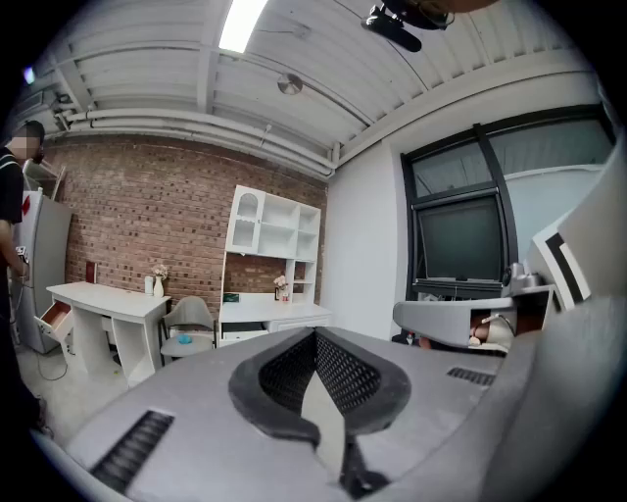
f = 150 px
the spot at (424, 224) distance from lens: 138.9 centimetres
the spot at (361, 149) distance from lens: 171.2 centimetres
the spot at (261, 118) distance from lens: 147.5 centimetres
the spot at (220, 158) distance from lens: 151.9 centimetres
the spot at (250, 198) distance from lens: 144.2 centimetres
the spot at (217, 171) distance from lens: 150.1 centimetres
